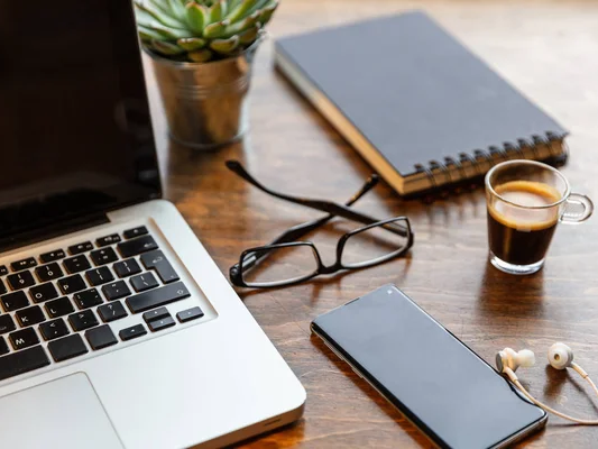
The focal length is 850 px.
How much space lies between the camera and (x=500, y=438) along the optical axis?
2.33 ft

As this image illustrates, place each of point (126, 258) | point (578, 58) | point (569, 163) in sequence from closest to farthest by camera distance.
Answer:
1. point (126, 258)
2. point (569, 163)
3. point (578, 58)

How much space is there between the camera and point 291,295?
0.89 meters

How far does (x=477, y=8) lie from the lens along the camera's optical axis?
1.41m

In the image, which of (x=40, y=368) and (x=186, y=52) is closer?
(x=40, y=368)

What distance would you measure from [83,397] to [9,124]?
0.29 meters

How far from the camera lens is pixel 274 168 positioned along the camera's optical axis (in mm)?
1067

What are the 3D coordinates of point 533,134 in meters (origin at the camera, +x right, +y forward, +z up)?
(0.29, 1.05, 0.11)

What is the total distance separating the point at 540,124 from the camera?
1.07 metres

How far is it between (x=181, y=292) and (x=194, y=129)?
1.01 feet

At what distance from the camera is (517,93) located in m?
1.12

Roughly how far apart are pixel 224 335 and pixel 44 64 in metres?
0.32

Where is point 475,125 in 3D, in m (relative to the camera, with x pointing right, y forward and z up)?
(0.22, 1.06, 0.12)

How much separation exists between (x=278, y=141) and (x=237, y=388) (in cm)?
45

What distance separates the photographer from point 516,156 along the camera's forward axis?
1.03 m

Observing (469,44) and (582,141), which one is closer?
(582,141)

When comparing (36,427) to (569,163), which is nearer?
(36,427)

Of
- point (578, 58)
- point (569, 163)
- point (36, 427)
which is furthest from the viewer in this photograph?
point (578, 58)

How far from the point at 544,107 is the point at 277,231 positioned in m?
0.45

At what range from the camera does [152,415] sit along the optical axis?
28.5 inches

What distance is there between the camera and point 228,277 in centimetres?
90

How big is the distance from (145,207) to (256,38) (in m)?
0.25

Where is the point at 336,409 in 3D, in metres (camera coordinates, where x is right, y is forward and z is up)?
(0.03, 0.76, -0.16)
